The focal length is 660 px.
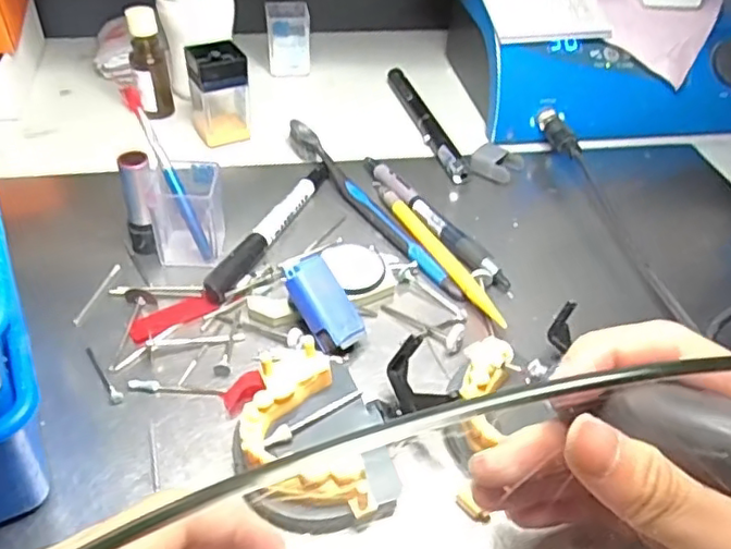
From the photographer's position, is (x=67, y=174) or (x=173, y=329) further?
(x=67, y=174)

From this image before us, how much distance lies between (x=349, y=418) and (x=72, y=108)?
1.161 ft

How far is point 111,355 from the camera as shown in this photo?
1.044 ft

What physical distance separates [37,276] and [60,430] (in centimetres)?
10.4

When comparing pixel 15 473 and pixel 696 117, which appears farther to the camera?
pixel 696 117

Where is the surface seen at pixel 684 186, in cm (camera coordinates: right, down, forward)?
(22.5, -6.2, 46.4)

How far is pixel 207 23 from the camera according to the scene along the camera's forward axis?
1.560ft

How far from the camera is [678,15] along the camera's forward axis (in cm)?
48.2

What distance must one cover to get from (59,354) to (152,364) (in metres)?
0.046

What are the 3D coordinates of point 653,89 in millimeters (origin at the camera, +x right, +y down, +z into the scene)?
(210, -134, 479)

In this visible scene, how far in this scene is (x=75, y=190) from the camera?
0.405 m

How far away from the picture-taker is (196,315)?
1.112 ft

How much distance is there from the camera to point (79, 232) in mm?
380

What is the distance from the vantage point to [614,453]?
18.8 cm

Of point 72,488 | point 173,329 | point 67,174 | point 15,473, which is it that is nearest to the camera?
point 15,473

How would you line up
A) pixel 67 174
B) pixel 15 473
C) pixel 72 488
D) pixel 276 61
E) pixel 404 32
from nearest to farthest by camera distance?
pixel 15 473
pixel 72 488
pixel 67 174
pixel 276 61
pixel 404 32

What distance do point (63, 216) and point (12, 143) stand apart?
0.098m

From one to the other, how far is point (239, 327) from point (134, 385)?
0.058 m

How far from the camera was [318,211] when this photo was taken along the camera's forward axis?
41.2 cm

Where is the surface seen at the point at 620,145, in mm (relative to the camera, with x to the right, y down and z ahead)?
(192, -97, 494)

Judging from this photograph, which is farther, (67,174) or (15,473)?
(67,174)

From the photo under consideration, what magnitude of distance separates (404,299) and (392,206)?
0.239 ft

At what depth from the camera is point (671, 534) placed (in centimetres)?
18.3
